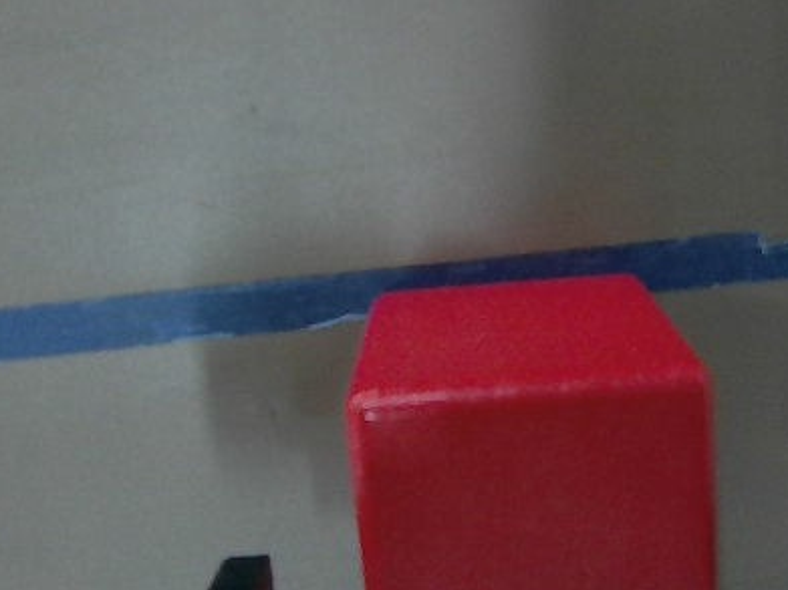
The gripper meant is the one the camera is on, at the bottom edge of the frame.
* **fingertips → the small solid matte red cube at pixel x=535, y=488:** 43 mm
